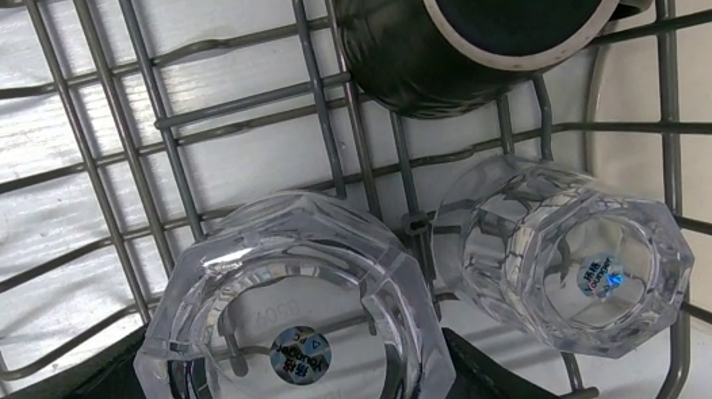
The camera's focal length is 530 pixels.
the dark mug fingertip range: 86 mm.
